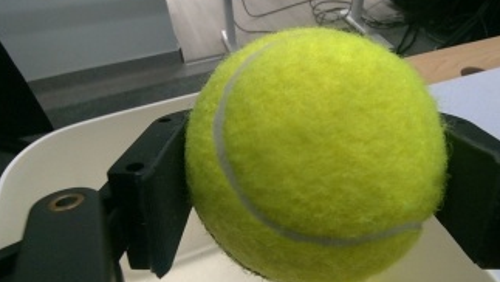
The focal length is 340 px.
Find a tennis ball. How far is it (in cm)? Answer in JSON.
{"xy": [316, 147], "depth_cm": 7.7}
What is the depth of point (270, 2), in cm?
229.7
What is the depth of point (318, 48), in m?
0.083
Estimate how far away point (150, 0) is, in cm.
153.6
